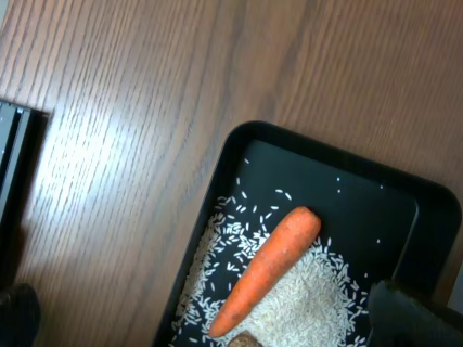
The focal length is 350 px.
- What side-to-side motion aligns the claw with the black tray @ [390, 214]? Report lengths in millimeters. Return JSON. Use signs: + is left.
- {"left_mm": -159}
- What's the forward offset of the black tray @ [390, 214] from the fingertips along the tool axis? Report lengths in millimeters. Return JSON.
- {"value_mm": 183}
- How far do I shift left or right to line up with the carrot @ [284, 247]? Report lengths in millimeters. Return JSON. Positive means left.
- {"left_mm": -64}
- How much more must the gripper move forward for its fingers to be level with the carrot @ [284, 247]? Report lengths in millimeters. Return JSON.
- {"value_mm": 156}
